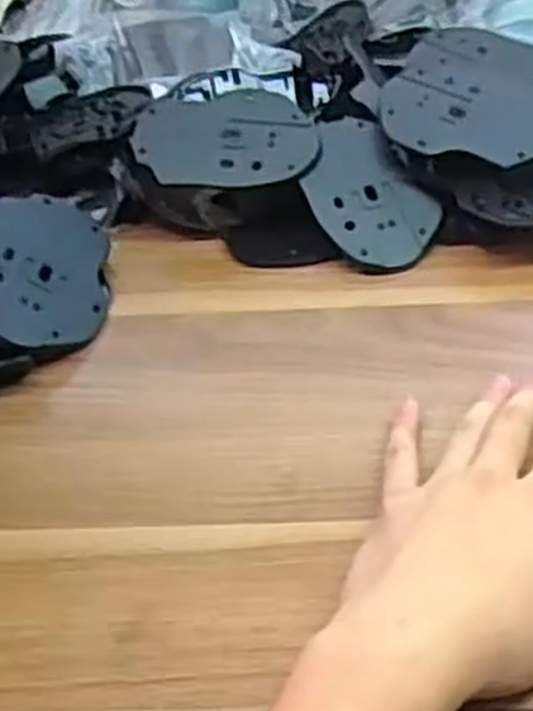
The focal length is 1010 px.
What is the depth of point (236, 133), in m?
0.617
